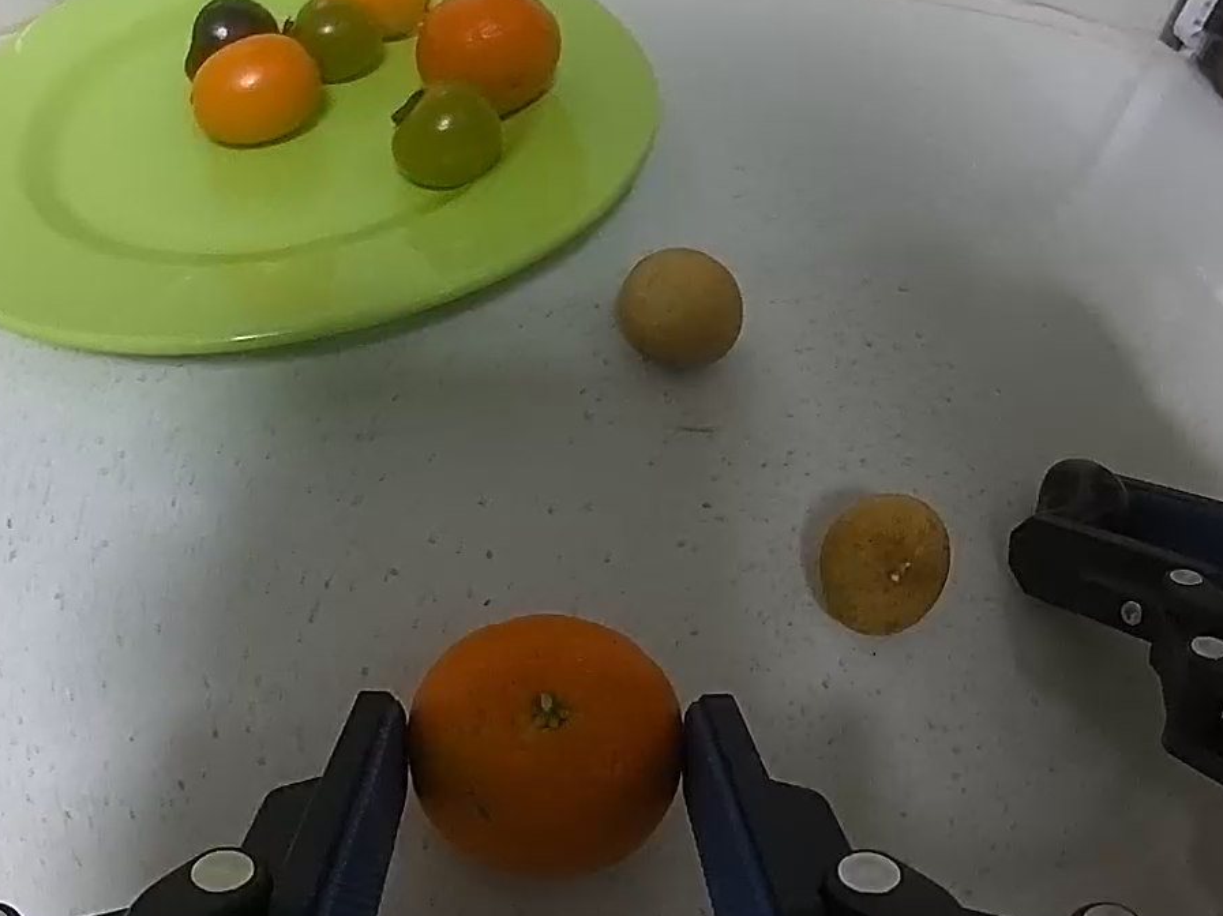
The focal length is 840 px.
Relative to the yellow-brown fruit at pixel (884, 563), is steering to the left a move away from or toward it?

Away from.

After mirroring the image left-to-right, which would appear higher, the orange at pixel (544, 742) or the yellow-brown fruit at pixel (884, 563)?

The yellow-brown fruit.

Taking horizontal pixel position as a number rising toward the right, does the orange at pixel (544, 742) score higher than the yellow-brown fruit at pixel (884, 563)?

No.

